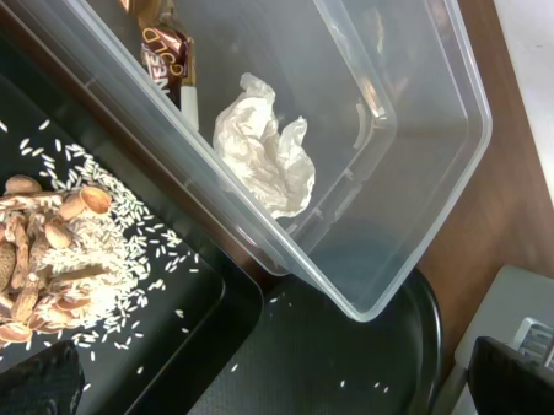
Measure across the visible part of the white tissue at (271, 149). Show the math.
True span: about 7.2 cm
Opposite edges: (231, 105), (311, 192)
Span in pixels = sqrt((311 - 231)^2 + (192 - 105)^2) = 118 px
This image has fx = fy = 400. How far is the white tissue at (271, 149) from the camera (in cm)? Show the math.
Distance = focal length * true span / span in pixels = 400 * 7.2 / 118 = 24.4 cm
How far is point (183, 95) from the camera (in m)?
0.219
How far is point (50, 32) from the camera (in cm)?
21.0
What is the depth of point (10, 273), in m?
0.213
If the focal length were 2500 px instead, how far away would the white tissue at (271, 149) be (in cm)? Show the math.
Distance = focal length * true span / span in pixels = 2500 * 7.2 / 118 = 152.5 cm
